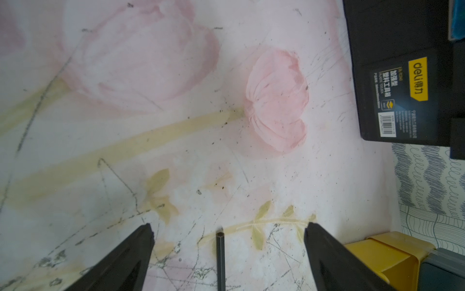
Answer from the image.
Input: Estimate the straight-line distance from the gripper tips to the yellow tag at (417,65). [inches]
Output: 12.2 inches away.
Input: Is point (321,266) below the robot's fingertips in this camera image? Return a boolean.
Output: True.
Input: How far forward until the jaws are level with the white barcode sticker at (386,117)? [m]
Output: About 0.188 metres, forward only.
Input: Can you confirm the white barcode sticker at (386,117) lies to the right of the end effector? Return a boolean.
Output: true
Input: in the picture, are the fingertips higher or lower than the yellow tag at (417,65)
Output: The fingertips are lower in the picture.
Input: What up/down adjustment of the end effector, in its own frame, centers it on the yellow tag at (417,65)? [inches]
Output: The gripper should go 3.0 inches up.
